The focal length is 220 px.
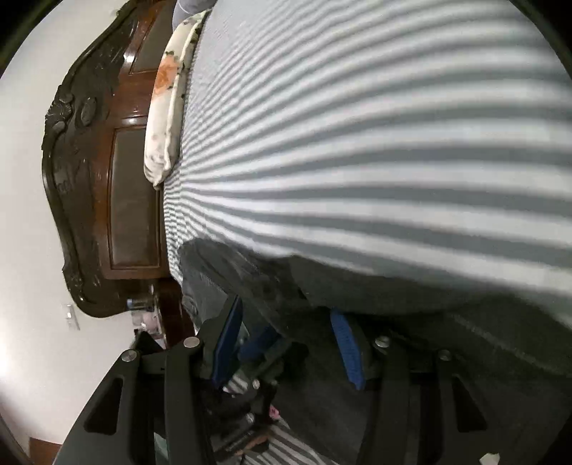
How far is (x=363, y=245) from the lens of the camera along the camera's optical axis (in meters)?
0.099

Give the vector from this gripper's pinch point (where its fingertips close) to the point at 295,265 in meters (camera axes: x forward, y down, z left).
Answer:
(0.011, -0.022, -0.005)

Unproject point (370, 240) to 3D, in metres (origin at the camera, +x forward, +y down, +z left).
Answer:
(0.096, -0.001, -0.039)

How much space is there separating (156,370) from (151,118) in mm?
668

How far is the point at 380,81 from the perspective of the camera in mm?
77

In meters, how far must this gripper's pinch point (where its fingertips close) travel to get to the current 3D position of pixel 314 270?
0.026

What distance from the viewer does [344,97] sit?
96 millimetres

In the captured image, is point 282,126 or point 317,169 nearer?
point 317,169

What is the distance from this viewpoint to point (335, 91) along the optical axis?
100mm

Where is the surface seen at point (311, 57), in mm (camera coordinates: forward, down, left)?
(108, -125, -18)

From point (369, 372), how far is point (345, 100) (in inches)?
4.97

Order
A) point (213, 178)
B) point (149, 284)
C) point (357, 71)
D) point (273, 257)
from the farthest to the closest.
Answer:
point (149, 284) → point (213, 178) → point (273, 257) → point (357, 71)

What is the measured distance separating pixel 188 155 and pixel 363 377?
466 millimetres

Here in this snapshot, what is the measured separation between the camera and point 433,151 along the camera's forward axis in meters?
0.066

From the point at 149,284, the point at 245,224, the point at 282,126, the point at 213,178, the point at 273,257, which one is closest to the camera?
the point at 282,126

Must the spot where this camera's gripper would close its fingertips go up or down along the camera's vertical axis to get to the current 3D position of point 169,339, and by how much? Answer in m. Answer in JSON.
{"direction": "down", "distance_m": 0.401}

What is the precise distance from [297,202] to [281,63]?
0.395 ft

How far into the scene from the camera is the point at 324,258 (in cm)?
12.1

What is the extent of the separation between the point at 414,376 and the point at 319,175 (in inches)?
4.33

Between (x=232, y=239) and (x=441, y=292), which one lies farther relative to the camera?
(x=232, y=239)

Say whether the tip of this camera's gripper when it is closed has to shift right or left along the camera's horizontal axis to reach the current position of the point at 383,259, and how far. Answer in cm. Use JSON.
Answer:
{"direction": "right", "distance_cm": 4.3}

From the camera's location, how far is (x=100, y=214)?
30.32 inches

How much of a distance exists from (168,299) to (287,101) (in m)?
0.952

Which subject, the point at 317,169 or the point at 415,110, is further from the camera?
the point at 317,169

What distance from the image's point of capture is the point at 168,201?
0.701m

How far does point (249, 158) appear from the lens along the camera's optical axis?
7.18 inches

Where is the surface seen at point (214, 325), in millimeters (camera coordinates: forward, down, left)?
(90, 37, 32)
